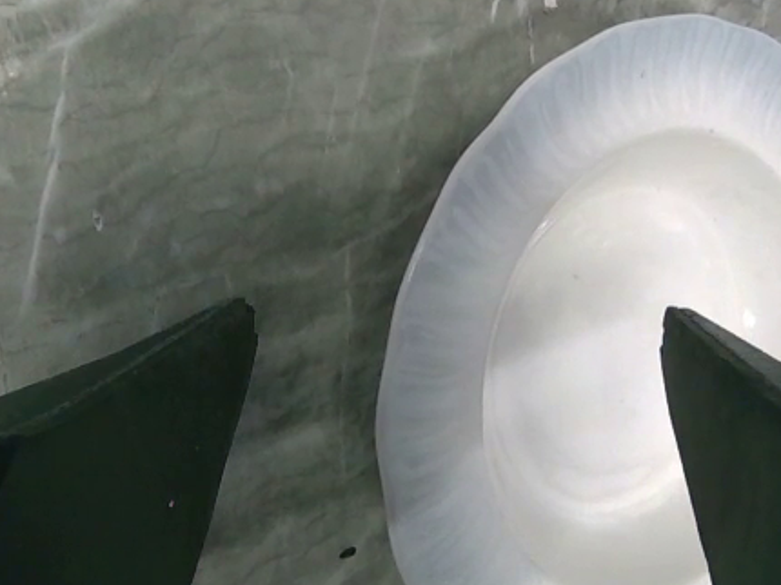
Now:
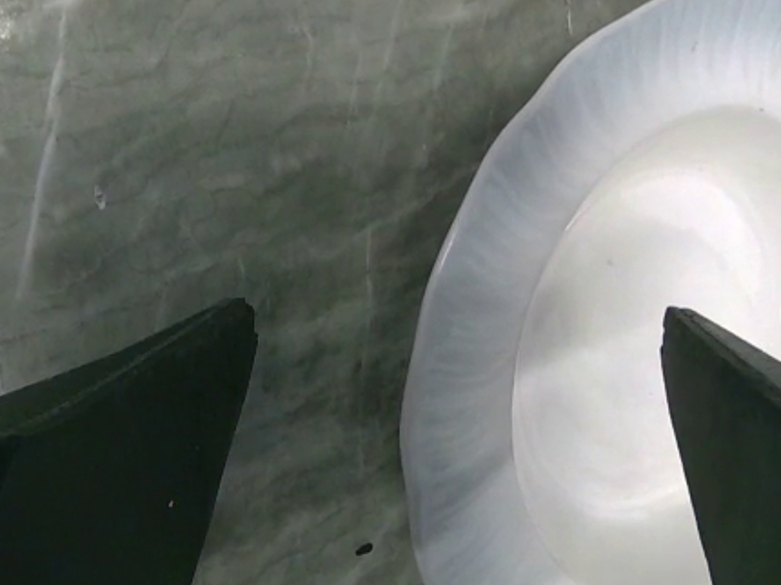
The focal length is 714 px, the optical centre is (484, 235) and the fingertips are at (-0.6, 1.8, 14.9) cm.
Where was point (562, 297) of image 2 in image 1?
[527, 306]
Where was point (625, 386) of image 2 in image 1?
[592, 392]
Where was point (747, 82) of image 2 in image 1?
[697, 106]
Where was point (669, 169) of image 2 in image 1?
[627, 188]
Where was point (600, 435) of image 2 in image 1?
[569, 438]
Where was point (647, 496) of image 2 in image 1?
[618, 497]
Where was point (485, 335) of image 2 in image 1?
[455, 340]
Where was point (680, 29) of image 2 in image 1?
[631, 58]
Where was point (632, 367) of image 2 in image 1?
[598, 375]
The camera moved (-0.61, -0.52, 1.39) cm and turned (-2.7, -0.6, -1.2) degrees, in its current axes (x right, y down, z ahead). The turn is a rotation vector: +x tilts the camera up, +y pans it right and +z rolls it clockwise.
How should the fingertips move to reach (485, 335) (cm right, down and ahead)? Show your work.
Same point in image 1: (455, 340)
Lens distortion: small
Without the rotation = (455, 340) rotated by (2.7, 0.6, 1.2) degrees = (461, 305)
Parallax in y = 305 − 335 = -30 px
Pixels from centre = 305 − 235 = 70 px
Depth = (focal length × move down − pixels from centre × move ahead) / parallax = (714 × (-0.52) − 70 × 1.39) / (-30) = (-371.28 − 97.3) / (-30) = -468.58 / (-30) = 15.6 cm
Right of the camera = (x − centre x) × depth / focal length = (485 − 484) × 15.6 / 714 = 0.0 cm
Down from the camera = (y − centre y) × depth / focal length = (335 − 235) × 15.6 / 714 = 2.2 cm
Offset = (right, down, depth) − fingertips = (0.0, 2.2, 15.6) − (-0.6, 1.8, 14.9) = (0.6, 0.4, 0.7) cm
Is that point where the fingertips would close? yes
